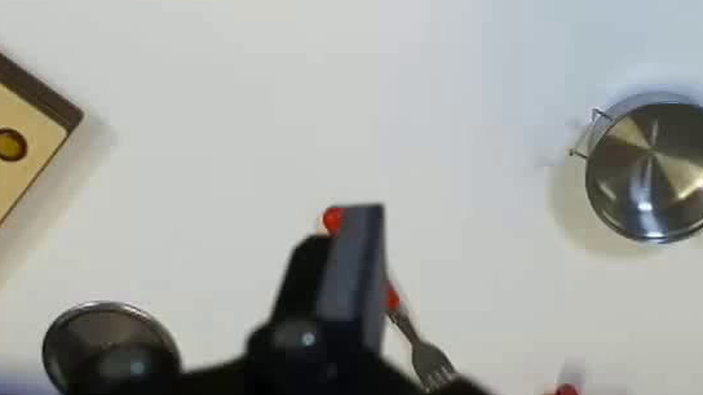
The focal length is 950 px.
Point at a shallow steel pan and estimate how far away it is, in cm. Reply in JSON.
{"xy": [664, 171], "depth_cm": 61.3}
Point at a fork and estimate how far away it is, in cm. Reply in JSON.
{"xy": [425, 355], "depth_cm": 69.1}
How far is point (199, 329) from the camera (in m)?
0.69
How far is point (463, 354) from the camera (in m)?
0.70
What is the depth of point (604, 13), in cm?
59.9
